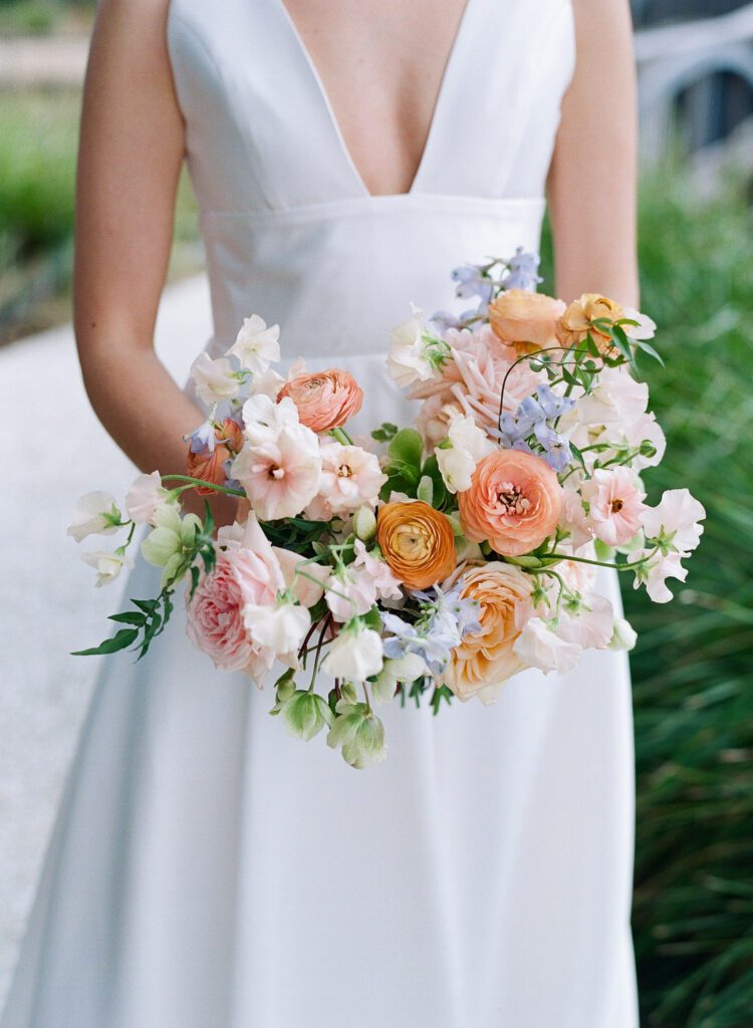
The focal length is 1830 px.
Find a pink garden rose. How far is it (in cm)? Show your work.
Pixel: (232, 596)
Endpoints: (227, 671), (252, 514)
Apparent size = sqrt((252 - 227)^2 + (671 - 514)^2) = 159 px
True size ≈ 9.8 cm
Distance from the camera = focal length * true size / apparent size = 1830 * 9.8 / 159 = 112.8 cm
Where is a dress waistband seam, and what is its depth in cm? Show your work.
Pixel: (384, 206)
Endpoints: (199, 215), (544, 200)
Apparent size = sqrt((544 - 199)^2 + (215 - 200)^2) = 345 px
True size ≈ 27.6 cm
Distance from the camera = focal length * true size / apparent size = 1830 * 27.6 / 345 = 146.4 cm
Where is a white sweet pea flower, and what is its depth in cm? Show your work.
Pixel: (414, 351)
Endpoints: (413, 384), (415, 305)
Apparent size = sqrt((415 - 413)^2 + (384 - 305)^2) = 79 px
True size ≈ 5.4 cm
Distance from the camera = focal length * true size / apparent size = 1830 * 5.4 / 79 = 125.1 cm
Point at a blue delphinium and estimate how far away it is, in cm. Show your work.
Pixel: (432, 627)
Endpoints: (385, 652), (477, 603)
Apparent size = sqrt((477 - 385)^2 + (652 - 603)^2) = 104 px
True size ≈ 6.5 cm
Distance from the camera = focal length * true size / apparent size = 1830 * 6.5 / 104 = 114.4 cm
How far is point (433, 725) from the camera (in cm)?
148.1
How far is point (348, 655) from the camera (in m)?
1.092
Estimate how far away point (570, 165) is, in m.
1.533
